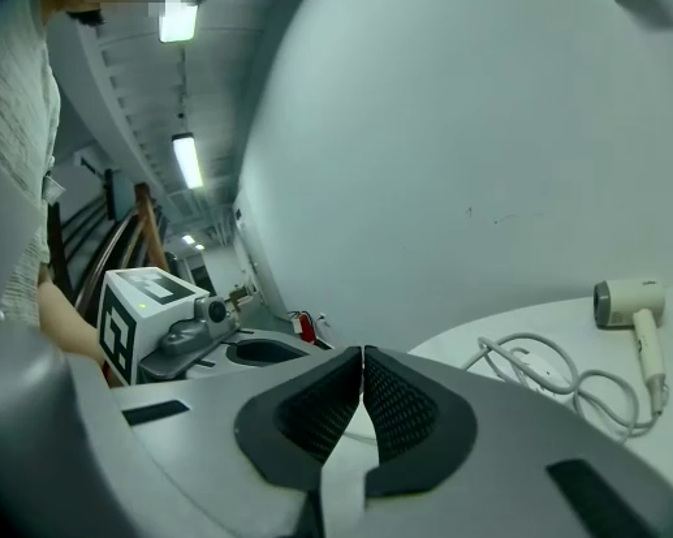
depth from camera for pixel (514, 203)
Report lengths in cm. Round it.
29cm.
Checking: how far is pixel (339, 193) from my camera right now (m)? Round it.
0.76m.
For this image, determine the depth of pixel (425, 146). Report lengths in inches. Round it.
16in.
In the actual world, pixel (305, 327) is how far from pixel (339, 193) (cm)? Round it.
119cm.
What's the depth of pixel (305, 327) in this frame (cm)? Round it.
161cm.
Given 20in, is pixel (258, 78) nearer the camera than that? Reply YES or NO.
NO.
